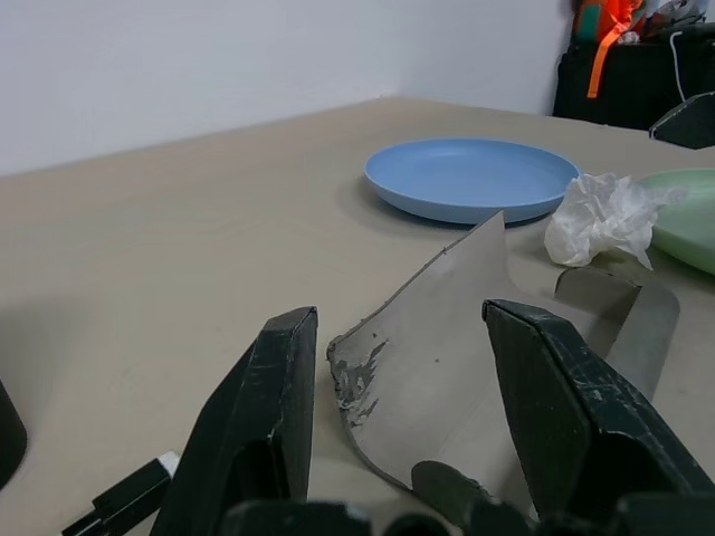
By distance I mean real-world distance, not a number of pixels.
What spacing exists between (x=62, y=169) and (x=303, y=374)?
0.541m

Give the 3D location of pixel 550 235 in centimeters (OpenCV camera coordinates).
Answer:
(12.1, -2.2, 27.5)

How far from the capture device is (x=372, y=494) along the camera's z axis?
153mm

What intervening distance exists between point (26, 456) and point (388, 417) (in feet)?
0.474

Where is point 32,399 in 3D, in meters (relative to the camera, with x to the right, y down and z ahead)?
(-0.147, 0.059, 0.197)

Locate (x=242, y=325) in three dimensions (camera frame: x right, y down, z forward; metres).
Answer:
(-0.062, 0.030, 0.240)

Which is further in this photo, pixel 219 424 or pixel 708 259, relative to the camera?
pixel 708 259

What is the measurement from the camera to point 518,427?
8.6cm

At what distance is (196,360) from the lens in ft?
0.712

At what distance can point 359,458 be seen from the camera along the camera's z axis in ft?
0.547

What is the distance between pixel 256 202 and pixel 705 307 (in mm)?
332

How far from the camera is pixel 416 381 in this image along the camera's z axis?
7.64 inches

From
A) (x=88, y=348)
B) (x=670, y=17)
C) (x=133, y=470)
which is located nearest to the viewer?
(x=133, y=470)

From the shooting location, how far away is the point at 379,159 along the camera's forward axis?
0.450 meters

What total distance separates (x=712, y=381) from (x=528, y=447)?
174 mm

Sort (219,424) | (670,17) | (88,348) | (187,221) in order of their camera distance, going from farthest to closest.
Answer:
1. (670,17)
2. (187,221)
3. (88,348)
4. (219,424)

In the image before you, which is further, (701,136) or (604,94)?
(604,94)

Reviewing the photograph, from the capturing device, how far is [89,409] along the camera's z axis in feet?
0.626

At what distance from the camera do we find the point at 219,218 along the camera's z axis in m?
0.363

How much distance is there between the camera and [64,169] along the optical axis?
0.494m

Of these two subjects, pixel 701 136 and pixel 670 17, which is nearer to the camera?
pixel 701 136

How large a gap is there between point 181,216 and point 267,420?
1.109 feet

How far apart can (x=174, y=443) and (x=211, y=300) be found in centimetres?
10.1
